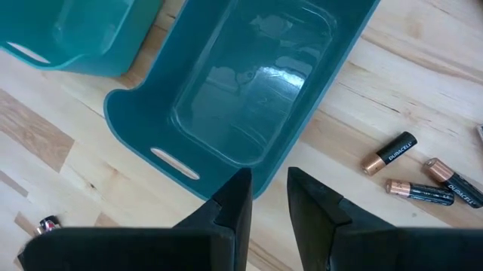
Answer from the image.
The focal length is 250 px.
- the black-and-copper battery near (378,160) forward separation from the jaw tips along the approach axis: 0.09 m
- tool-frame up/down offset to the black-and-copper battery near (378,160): down by 0.04 m
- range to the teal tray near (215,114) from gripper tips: 0.15 m
